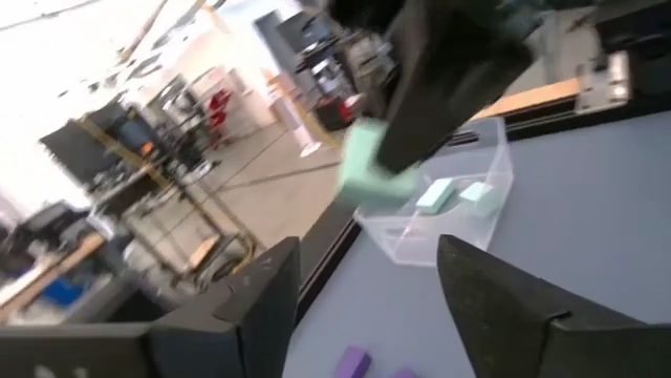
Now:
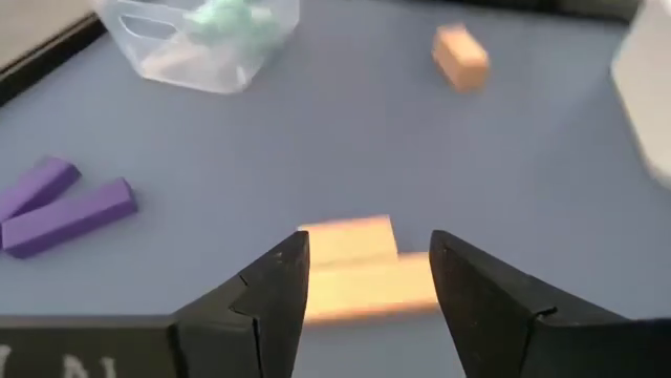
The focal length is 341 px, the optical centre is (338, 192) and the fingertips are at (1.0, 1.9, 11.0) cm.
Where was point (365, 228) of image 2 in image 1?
out of view
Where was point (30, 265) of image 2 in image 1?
out of view
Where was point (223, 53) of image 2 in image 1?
[457, 229]
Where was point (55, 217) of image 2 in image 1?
out of view
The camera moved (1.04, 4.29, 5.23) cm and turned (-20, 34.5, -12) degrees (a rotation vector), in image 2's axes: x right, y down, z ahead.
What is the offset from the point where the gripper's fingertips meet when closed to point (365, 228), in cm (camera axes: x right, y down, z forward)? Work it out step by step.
Match in image 1: out of view, so can't triangulate
Depth ≈ 22.2 cm
Right of the camera = (x − centre x) × depth / focal length = (365 − 338) × 22.2 / 341 = 1.8 cm
Down from the camera = (y − centre y) × depth / focal length = (228 − 192) × 22.2 / 341 = 2.3 cm
Offset = (right, down, depth) − fingertips = (1.8, 2.3, 22.2) − (1.0, 1.9, 11.0) = (0.8, 0.4, 11.2) cm
Between the fingers? no
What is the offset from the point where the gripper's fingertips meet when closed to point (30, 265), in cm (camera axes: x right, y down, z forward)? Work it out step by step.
Match in image 1: out of view, so can't triangulate
Depth ≈ 21.7 cm
Right of the camera ≈ -19.9 cm
Down from the camera ≈ 4.7 cm
Offset = (right, down, depth) − fingertips = (-19.9, 4.7, 21.7) − (1.0, 1.9, 11.0) = (-20.9, 2.8, 10.7) cm
Between the fingers? no
